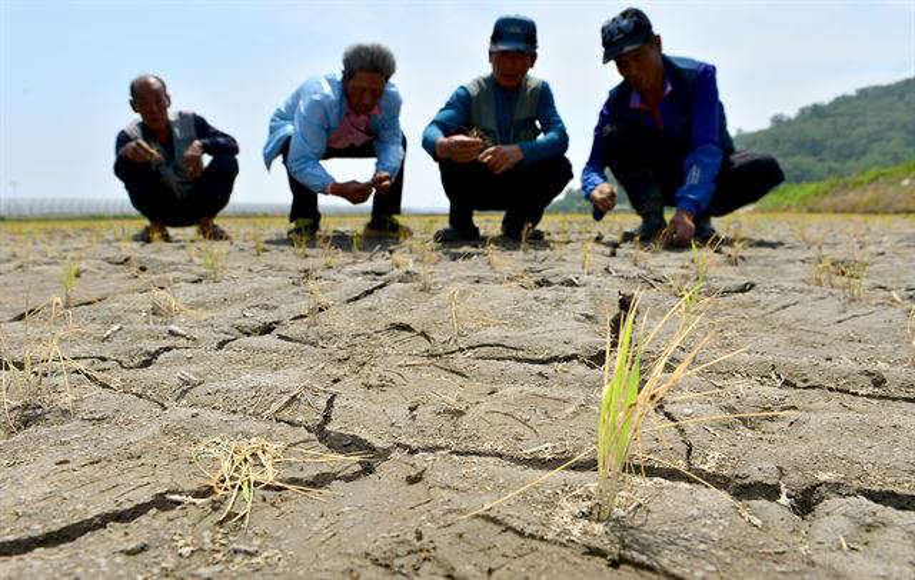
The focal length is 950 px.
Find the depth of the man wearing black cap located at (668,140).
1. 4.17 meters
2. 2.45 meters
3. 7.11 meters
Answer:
1.
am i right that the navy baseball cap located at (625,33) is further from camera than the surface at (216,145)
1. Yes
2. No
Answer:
2.
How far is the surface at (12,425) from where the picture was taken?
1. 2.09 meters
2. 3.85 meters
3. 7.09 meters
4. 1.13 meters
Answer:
1.
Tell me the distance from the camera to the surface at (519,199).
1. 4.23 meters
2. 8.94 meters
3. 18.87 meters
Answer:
1.
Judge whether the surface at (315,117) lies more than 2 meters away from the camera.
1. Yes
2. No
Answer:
1.
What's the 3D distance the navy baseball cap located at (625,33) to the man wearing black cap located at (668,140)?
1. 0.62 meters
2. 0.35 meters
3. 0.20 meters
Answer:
1.
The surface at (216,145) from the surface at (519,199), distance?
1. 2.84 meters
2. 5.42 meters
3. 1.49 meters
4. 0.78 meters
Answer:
3.
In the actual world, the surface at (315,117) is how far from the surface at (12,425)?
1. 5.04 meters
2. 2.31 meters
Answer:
2.
